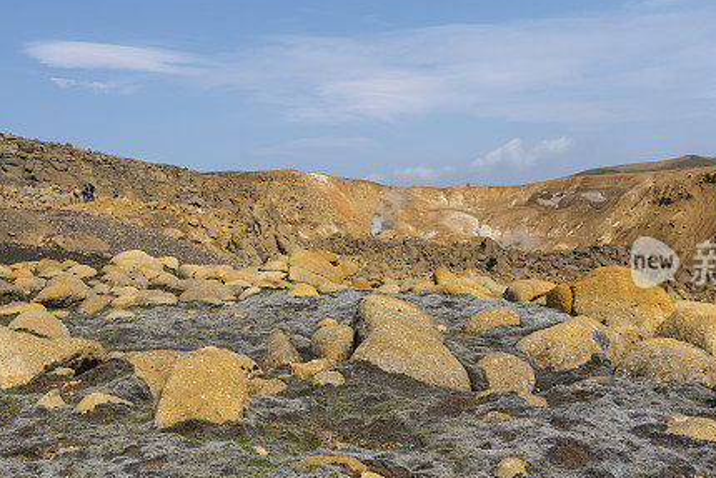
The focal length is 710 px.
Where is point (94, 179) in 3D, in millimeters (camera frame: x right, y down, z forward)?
(-17018, -3806, 45062)

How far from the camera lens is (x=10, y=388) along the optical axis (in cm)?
1095

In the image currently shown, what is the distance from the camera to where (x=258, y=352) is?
14149 mm

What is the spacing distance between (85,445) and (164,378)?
8.14ft

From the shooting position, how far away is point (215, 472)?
7.74 metres

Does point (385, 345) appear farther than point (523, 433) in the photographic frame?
Yes

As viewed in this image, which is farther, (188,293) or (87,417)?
(188,293)

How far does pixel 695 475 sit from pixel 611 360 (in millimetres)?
5163

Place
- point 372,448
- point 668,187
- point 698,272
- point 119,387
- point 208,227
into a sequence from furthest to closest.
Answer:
1. point 668,187
2. point 698,272
3. point 208,227
4. point 119,387
5. point 372,448

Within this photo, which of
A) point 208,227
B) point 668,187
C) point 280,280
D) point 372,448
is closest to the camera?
point 372,448

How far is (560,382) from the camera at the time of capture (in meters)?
12.5

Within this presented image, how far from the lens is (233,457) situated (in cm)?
826

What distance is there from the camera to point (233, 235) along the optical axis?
34.4 meters

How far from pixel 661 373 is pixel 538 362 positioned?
2.23 m

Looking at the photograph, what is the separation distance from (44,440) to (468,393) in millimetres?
6424

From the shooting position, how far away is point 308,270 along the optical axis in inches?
988

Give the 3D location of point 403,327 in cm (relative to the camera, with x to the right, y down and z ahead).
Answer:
(81, 159, 1263)

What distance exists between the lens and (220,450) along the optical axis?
8.46 m

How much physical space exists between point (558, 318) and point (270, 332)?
21.7 ft

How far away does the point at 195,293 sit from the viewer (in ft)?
60.9

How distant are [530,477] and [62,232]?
21974 mm

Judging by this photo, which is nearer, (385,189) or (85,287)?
(85,287)

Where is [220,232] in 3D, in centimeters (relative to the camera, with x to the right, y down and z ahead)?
(-674, -28, 3434)
